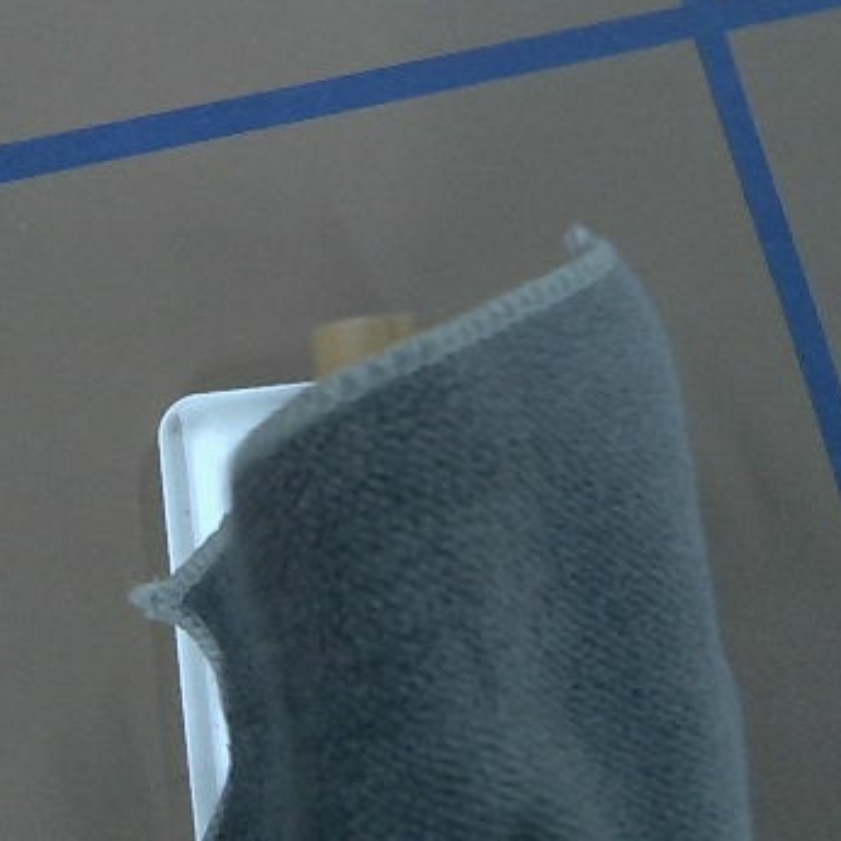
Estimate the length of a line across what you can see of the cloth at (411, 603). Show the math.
Physical span ≈ 8.4 cm
Opposite edges: (200, 644), (703, 548)
Apparent span = √((703 - 200)² + (644 - 548)²) = 512 px
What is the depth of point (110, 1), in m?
0.30
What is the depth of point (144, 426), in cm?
28.6
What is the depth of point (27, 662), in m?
0.27
